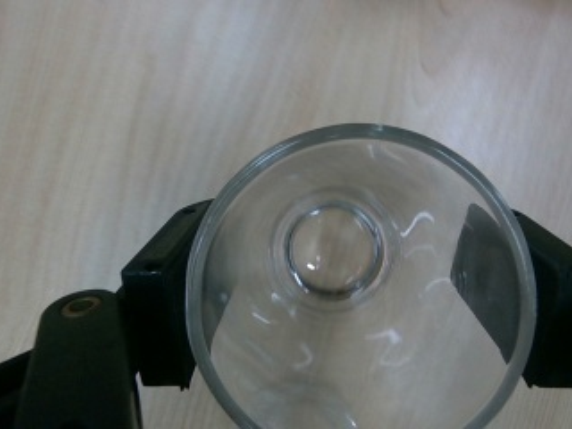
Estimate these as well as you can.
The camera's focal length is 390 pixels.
Operator: Camera-to-light wooden table near [65, 108] range? Measure in cm. Just the number.
Robot: 19.3
Operator: quick q: the spot at [276, 108] under 9 cm from the cam? Return a boolean.
Robot: False
Operator: From where this photo was taken, how far away is the spot at [333, 72]? Measure in cm. Just the number.
Robot: 18.1
